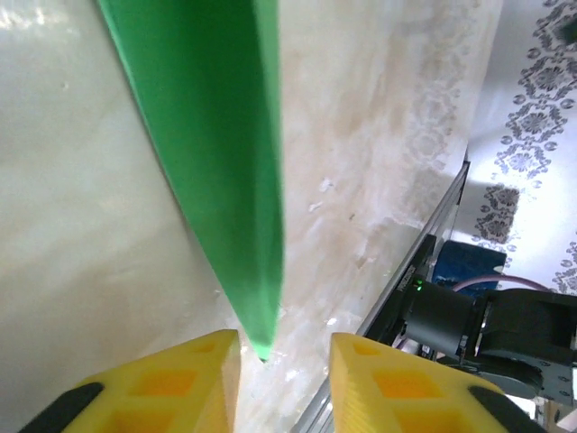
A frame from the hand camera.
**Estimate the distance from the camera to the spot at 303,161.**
0.13 m

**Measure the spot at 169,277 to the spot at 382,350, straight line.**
0.05 m

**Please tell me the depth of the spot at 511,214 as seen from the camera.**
0.57 m

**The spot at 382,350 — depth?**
0.08 m

